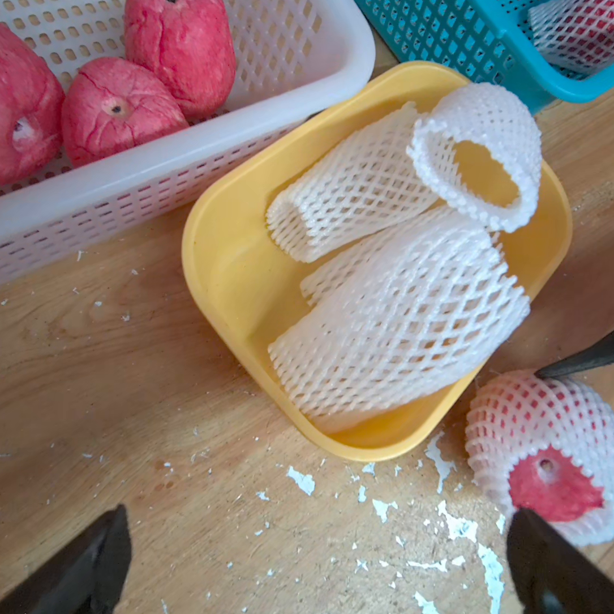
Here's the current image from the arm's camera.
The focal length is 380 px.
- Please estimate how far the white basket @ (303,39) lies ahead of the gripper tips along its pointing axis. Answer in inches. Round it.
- 8 in from the fingertips.
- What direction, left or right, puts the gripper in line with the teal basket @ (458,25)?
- Right, no doubt.
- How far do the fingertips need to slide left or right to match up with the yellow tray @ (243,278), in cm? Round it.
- 5 cm to the left, roughly.
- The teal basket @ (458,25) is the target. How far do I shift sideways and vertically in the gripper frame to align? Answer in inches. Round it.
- Move 4 in to the right and 5 in up.
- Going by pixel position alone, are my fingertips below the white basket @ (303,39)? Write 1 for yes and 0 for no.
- 1.
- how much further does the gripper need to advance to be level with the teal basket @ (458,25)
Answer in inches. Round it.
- Something like 10 in.
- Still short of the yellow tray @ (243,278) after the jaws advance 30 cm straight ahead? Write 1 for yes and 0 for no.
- 0
